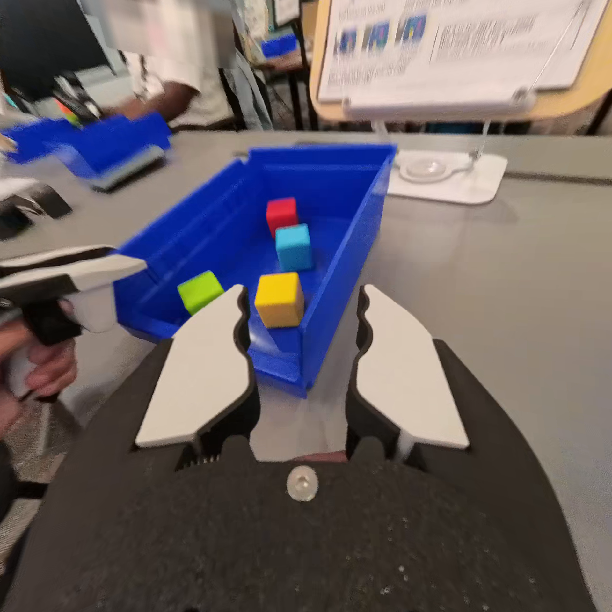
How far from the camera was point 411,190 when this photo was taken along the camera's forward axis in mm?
416

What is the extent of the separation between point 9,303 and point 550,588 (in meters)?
0.270

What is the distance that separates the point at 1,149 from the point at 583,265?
1430 millimetres

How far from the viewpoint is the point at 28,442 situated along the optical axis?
1005mm

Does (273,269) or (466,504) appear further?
(273,269)

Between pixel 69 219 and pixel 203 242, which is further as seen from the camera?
pixel 69 219

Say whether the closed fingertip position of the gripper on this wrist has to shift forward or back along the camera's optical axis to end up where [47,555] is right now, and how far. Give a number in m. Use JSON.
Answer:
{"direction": "back", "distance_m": 0.100}

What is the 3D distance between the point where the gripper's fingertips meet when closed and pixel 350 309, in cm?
14.6

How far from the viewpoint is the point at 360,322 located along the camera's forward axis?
101mm

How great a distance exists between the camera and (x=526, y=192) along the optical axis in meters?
0.368

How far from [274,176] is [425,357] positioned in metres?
0.379

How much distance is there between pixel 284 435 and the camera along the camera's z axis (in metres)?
0.207

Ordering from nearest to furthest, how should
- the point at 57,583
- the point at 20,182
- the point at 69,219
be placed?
the point at 57,583, the point at 69,219, the point at 20,182

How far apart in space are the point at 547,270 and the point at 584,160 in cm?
28.7

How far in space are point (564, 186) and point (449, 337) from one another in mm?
327

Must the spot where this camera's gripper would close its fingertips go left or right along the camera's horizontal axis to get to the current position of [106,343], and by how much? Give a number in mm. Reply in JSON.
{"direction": "left", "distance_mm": 237}

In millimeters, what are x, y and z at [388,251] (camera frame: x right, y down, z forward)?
(108, -71, 335)

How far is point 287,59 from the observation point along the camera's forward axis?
2225mm

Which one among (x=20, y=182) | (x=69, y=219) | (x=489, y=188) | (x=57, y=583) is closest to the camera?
(x=57, y=583)

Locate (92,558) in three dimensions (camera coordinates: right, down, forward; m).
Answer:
(-0.033, 0.040, 0.040)

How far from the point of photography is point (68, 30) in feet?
8.545

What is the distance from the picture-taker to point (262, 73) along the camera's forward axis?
3.486 metres

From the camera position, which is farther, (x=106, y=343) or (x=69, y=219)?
(x=69, y=219)

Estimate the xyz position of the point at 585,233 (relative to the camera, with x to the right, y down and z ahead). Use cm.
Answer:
(32.5, -8.4, 29.8)

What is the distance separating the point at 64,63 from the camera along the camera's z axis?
2.660 meters

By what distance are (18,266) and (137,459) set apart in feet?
0.842

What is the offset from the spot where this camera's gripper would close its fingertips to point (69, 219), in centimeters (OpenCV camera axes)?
(-55.0, -19.2, 45.4)
